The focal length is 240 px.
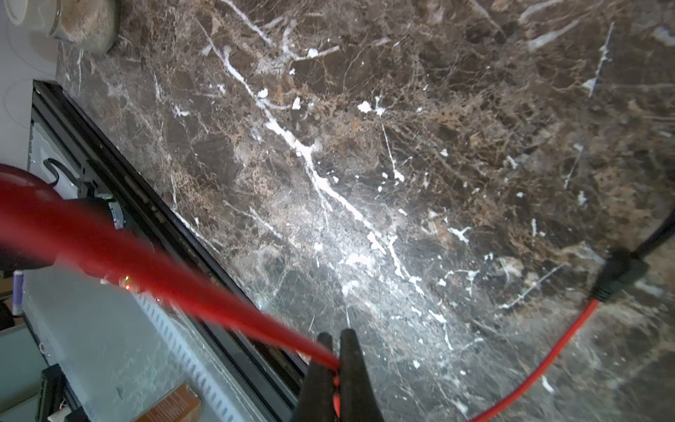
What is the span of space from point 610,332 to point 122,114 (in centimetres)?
52.1

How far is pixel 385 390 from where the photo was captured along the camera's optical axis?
204mm

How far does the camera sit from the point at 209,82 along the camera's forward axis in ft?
0.814

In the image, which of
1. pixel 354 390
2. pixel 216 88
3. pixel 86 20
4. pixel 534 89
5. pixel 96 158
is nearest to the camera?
pixel 354 390

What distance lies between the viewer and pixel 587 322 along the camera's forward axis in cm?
14.3

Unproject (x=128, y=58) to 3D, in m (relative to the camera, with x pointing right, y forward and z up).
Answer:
(-0.265, 0.301, 0.179)

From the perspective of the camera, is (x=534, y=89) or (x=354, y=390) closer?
(x=354, y=390)

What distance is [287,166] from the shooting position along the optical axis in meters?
0.220

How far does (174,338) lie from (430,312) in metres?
0.339

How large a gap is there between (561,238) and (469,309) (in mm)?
70

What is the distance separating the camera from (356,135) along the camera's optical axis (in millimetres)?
189

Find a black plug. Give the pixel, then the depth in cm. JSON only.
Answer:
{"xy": [617, 270], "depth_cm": 13.4}

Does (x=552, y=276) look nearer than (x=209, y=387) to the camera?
Yes

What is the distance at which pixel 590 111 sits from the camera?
0.132m

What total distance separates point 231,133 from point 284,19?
0.110 m

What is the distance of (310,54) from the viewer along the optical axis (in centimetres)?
19.7

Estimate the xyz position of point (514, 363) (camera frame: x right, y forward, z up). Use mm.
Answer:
(121, 161, -99)

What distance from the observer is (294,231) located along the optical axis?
0.225 meters
